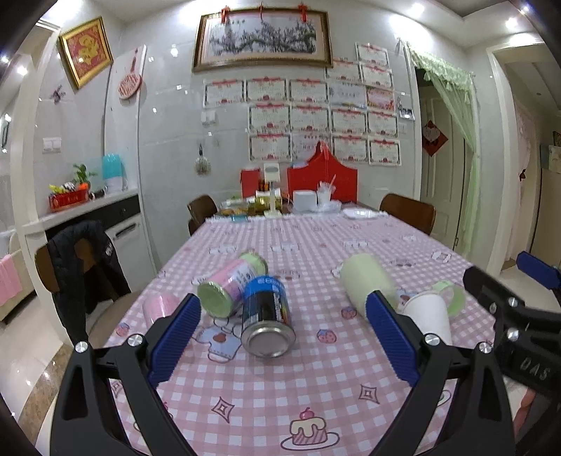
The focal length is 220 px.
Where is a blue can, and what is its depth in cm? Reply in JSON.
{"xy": [267, 331], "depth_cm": 22.4}
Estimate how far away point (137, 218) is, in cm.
130.8
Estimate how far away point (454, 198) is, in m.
1.77
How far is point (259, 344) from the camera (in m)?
0.23
